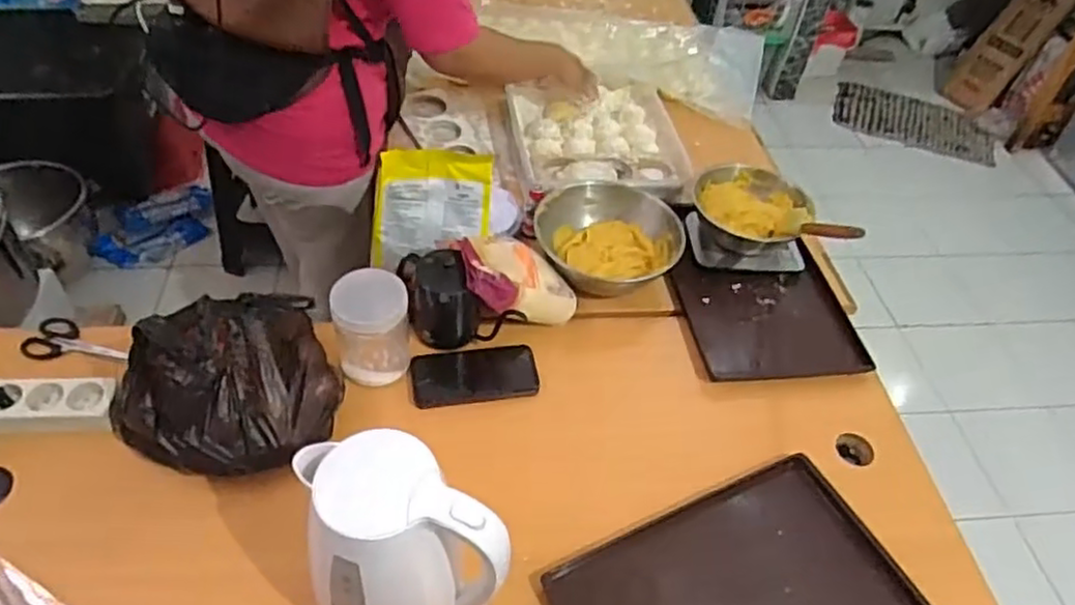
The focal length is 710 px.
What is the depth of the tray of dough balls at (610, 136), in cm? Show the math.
Endpoints: (511, 142), (682, 143)
True size: about 31.1 cm
Size in pixels = sqrt((682 - 511)^2 + (143 - 142)^2) = 171 px
Distance = focal length * true size / size in pixels = 710 * 31.1 / 171 = 129.1 cm
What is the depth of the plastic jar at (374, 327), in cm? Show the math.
Endpoints: (367, 267), (373, 386)
True size: about 15.0 cm
Size in pixels = sqrt((373 - 367)^2 + (386 - 267)^2) = 119 px
Distance = focal length * true size / size in pixels = 710 * 15.0 / 119 = 89.5 cm
